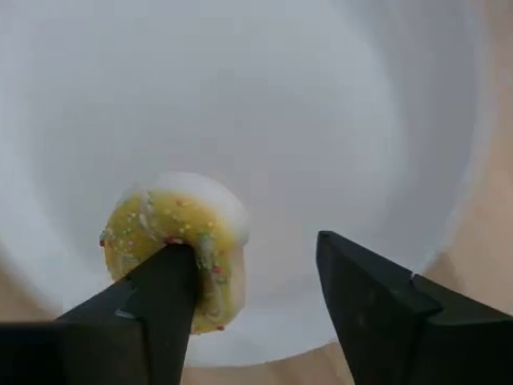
How far should you strafe to line up with the yellow donut @ (177, 217)? Left by 0.025m.
Point the gripper at the yellow donut @ (177, 217): going by the camera picture, up or down? Up.
How far does the yellow donut @ (177, 217) lie from the point of view of this shot? 0.091m.
